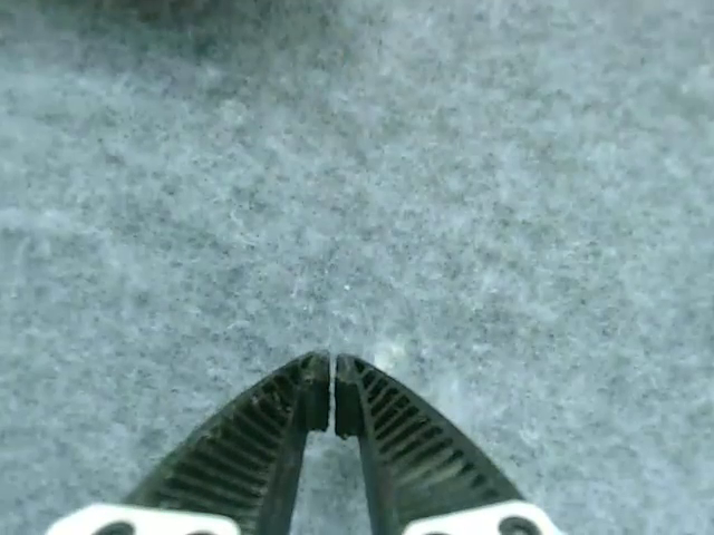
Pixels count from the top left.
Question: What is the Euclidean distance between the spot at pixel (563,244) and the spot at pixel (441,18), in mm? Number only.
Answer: 77

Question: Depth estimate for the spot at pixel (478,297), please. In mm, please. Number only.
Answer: 140

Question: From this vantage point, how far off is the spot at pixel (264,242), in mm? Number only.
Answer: 142

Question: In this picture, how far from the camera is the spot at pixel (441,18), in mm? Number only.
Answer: 153

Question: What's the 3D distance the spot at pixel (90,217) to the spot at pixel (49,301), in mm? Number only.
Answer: 25

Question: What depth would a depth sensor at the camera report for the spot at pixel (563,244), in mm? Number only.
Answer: 141

